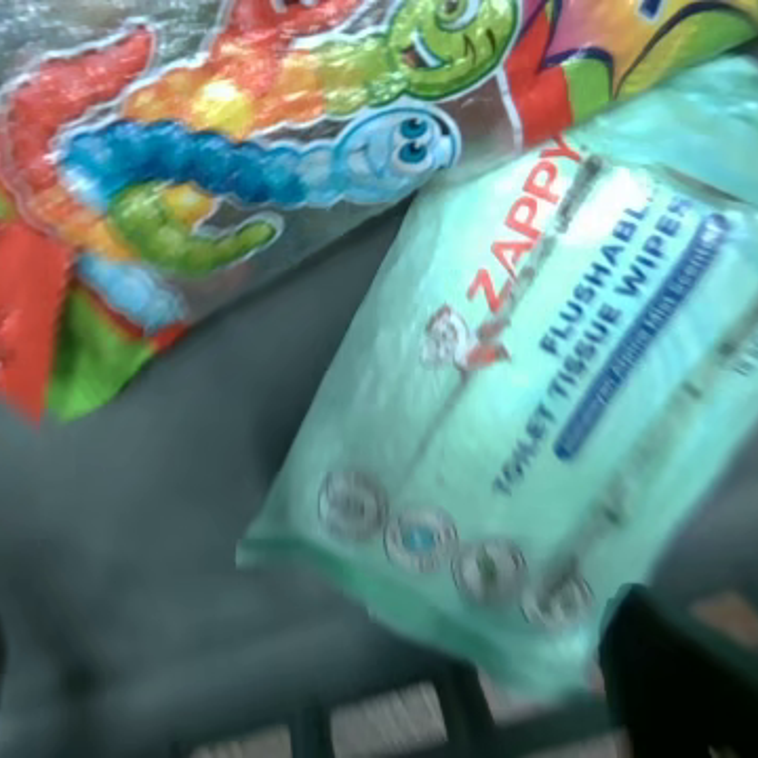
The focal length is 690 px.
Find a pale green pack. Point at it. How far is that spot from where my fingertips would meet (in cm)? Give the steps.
Where the fingertips would meet: pixel (304, 622), depth ≈ 9.5 cm
Pale green pack: pixel (615, 283), depth ≈ 11.6 cm
Forward = object depth − fingertip depth = 11.6 − 9.5 = 2.1 cm
Right of the fingertips ≈ 5.3 cm
Down from the fingertips ≈ -5.0 cm
Distance = √(forward² + right² + down²) = √(2.1² + 5.3² + (-5.0)²) = 7.6 cm
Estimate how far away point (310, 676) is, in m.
0.164
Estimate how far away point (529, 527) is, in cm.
13.1
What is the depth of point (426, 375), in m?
0.127
